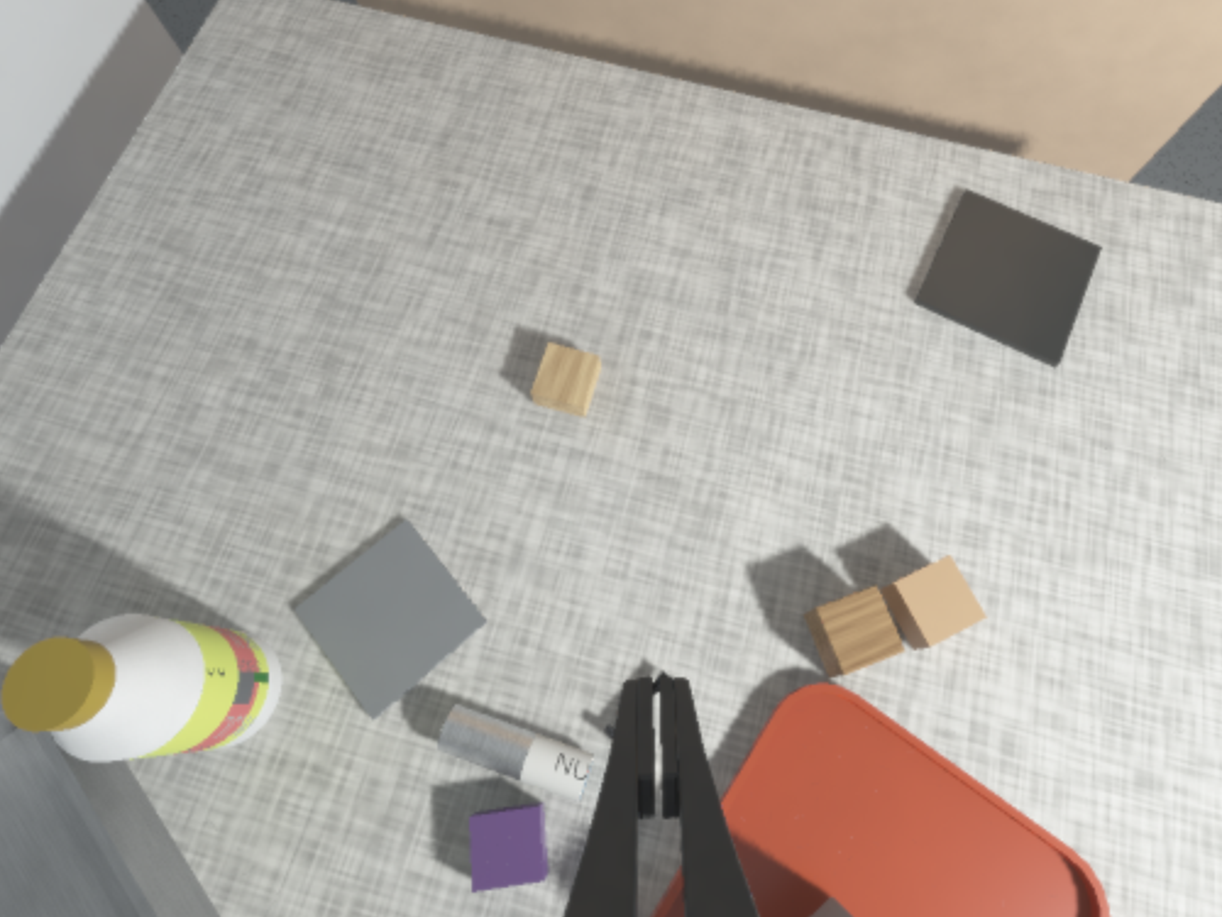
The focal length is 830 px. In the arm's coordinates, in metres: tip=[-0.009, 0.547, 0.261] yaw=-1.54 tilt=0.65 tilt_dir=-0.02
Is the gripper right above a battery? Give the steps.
Battery: pixel (516, 751)
Going straight down, the gripper lands at: (641, 698)
Gap right in the image ≈ -0.057 m
Gap up in the image ≈ -0.020 m
Image right, in the arm's axes = (cos(yaw), sin(yaw)) = (cos(-1.54), sin(-1.54)) = (0.031, -1.000)
Image up, in the arm's axes = (-sin(yaw), cos(yaw)) = (1.000, 0.031)
Move = gap right × image right + gap up × image up = -0.057 × (0.031, -1.000) + (-0.020) × (1.000, 0.031) = (-0.022, 0.056) m
New position = tip + move = (-0.009, 0.547) + (-0.022, 0.056) = (-0.031, 0.603) m
Length of the move = √((-0.022)² + 0.056²) = 0.060 m
Lined up (within 0.02 m)? 0.060 ≥ 0.02, so no
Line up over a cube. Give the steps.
Cube: pixel (854, 632)
Going straight down, the gripper lands at: (641, 698)
Gap right in the image ≈ 0.101 m
Gap up in the image ≈ 0.026 m
Image right, in the arm's axes = (cos(yaw), sin(yaw)) = (cos(-1.54), sin(-1.54)) = (0.031, -1.000)
Image up, in the arm's axes = (-sin(yaw), cos(yaw)) = (1.000, 0.031)
Move = gap right × image right + gap up × image up = 0.101 × (0.031, -1.000) + 0.026 × (1.000, 0.031) = (0.029, -0.100) m
New position = tip + move = (-0.009, 0.547) + (0.029, -0.100) = (0.020, 0.447) m
Length of the move = √(0.029² + (-0.100)²) = 0.104 m
Lined up before moving (within 0.02 m)? 0.104 ≥ 0.02, so no
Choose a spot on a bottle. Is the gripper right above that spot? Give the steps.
Bottle: pixel (145, 688)
Going straight down, the gripper lands at: (641, 698)
Gap right in the image ≈ -0.183 m
Gap up in the image ≈ 0.010 m
Image right, in the arm's axes = (cos(yaw), sin(yaw)) = (cos(-1.54), sin(-1.54)) = (0.031, -1.000)
Image up, in the arm's axes = (-sin(yaw), cos(yaw)) = (1.000, 0.031)
Move = gap right × image right + gap up × image up = -0.183 × (0.031, -1.000) + 0.010 × (1.000, 0.031) = (0.004, 0.183) m
New position = tip + move = (-0.009, 0.547) + (0.004, 0.183) = (-0.005, 0.730) m
Length of the move = √(0.004² + 0.183²) = 0.183 m
Lined up (within 0.02 m)? 0.183 ≥ 0.02, so no
